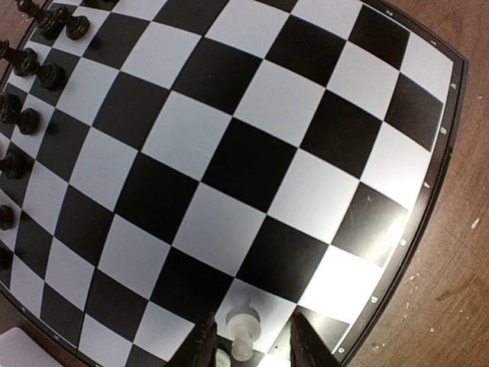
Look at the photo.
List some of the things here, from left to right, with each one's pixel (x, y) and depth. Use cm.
- black chess piece: [50, 76]; 10.3 cm
- black chess piece: [76, 27]; 10.2 cm
- chessboard: [189, 160]; 10.9 cm
- white plastic object: [244, 329]; 10.4 cm

